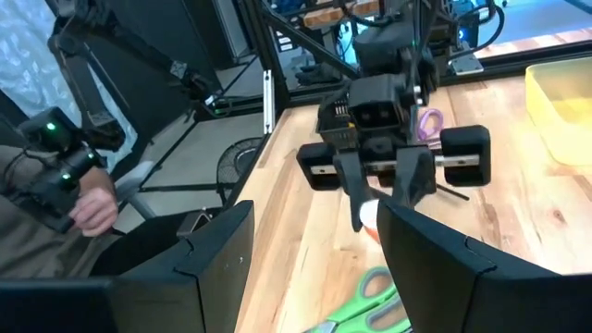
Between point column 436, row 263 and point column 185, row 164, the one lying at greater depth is point column 185, row 164.
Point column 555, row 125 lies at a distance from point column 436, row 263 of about 438 mm.
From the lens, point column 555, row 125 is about 386 mm away.
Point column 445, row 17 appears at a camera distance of 547 mm.
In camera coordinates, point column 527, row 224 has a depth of 343 mm.
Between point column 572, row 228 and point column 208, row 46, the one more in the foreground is point column 572, row 228.
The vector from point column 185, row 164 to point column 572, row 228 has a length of 2377 mm.
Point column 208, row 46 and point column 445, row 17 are 3424 mm apart.
